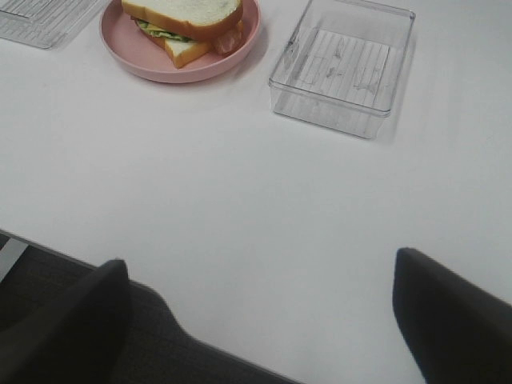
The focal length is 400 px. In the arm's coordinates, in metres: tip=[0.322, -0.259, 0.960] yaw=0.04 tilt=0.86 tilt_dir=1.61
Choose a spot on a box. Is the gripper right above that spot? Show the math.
Box: pixel (334, 76)
Going straight down, the gripper lands at: (248, 351)
Gap right in the picture ≈ 0.108 m
Gap up in the picture ≈ 0.319 m
Picture right, in the arm's axes = (cos(yaw), sin(yaw)) = (cos(0.04), sin(0.04)) = (0.999, 0.040)
Picture up, in the arm's axes = (-sin(yaw), cos(yaw)) = (-0.040, 0.999)
Move = gap right × picture right + gap up × picture up = 0.108 × (0.999, 0.040) + 0.319 × (-0.040, 0.999) = (0.095, 0.323) m
Target = tip + move = (0.322, -0.259) + (0.095, 0.323) = (0.417, 0.064) m
Distance to move = √(0.095² + 0.323²) = 0.337 m
Lined up (within 0.02 m)? 0.337 ≥ 0.02, so no
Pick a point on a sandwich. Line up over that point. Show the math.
Sandwich: pixel (190, 28)
Going straight down, the gripper lands at: (248, 351)
Gap right in the picture ≈ -0.068 m
Gap up in the picture ≈ 0.349 m
Picture right, in the arm's axes = (cos(yaw), sin(yaw)) = (cos(0.04), sin(0.04)) = (0.999, 0.040)
Picture up, in the arm's axes = (-sin(yaw), cos(yaw)) = (-0.040, 0.999)
Move = gap right × picture right + gap up × picture up = -0.068 × (0.999, 0.040) + 0.349 × (-0.040, 0.999) = (-0.082, 0.346) m
Target = tip + move = (0.322, -0.259) + (-0.082, 0.346) = (0.240, 0.087) m
Distance to move = √((-0.082)² + 0.346²) = 0.356 m
Lined up already (within 0.02 m)? 0.356 ≥ 0.02, so no
